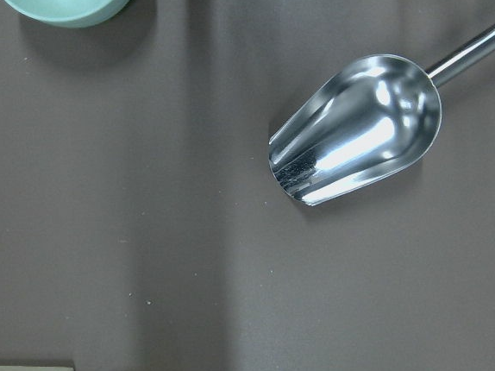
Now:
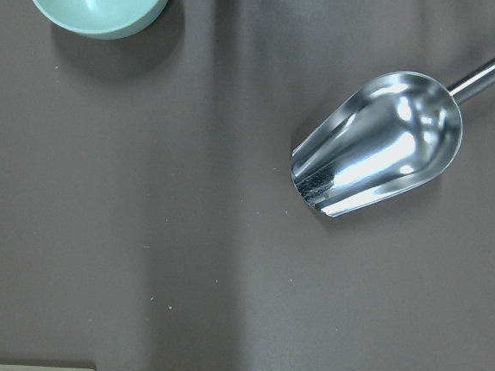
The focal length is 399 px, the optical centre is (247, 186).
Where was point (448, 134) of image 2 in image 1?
[428, 118]
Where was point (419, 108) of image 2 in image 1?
[398, 92]
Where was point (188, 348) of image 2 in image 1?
[168, 344]
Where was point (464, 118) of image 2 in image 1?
[443, 101]
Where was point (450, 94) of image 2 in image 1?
[429, 77]
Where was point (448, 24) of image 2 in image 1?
[427, 5]
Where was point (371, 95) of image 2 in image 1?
[349, 79]
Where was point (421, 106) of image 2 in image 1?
[400, 90]
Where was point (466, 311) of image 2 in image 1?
[450, 297]
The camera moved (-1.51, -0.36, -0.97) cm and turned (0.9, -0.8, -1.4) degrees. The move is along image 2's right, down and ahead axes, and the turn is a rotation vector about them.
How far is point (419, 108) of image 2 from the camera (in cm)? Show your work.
Same point in image 1: (398, 92)
Lens distortion: small
With the camera's turn undone = (398, 92) rotated by (-0.9, 0.8, 1.4) degrees = (406, 102)
Disparity in x = 406 - 419 = -13 px
Pixels from centre = 406 - 247 = 159 px
Depth = (focal length × move right - pixels from centre × move ahead) / disparity = (399 × (-1.51) - 159 × (-0.97)) / (-13) = (-602.49 - (-154.23)) / (-13) = -448.26 / (-13) = 34.5 cm
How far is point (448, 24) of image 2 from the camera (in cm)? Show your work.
Same point in image 1: (427, 5)
Lens distortion: small
With the camera's turn undone = (427, 5) rotated by (-0.9, 0.8, 1.4) degrees = (437, 16)
Disparity in x = 437 - 448 = -11 px
Pixels from centre = 437 - 247 = 190 px
Depth = (focal length × move right - pixels from centre × move ahead) / disparity = (399 × (-1.51) - 190 × (-0.97)) / (-11) = (-602.49 - (-184.3)) / (-11) = -418.19 / (-11) = 38.0 cm
